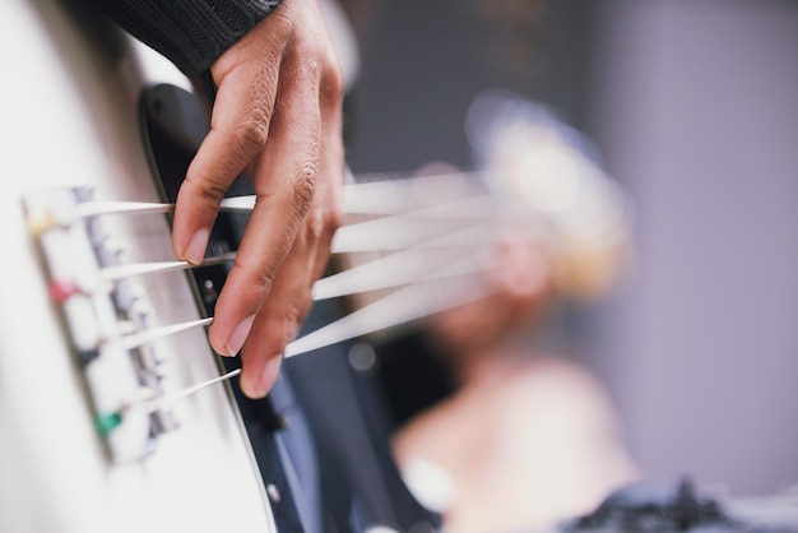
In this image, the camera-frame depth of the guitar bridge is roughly 14.4 inches.
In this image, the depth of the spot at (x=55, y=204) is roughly 14.4 inches.
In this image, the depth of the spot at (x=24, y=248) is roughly 14.1 inches.
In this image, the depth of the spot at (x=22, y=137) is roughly 14.7 inches.
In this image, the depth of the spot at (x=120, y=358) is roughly 14.5 inches.
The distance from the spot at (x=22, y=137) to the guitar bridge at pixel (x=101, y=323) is 2.4 inches.
